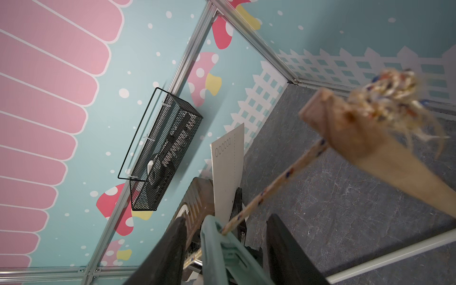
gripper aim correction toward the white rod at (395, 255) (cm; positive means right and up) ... [+32.6, -23.8]
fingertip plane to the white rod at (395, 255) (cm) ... 12.0
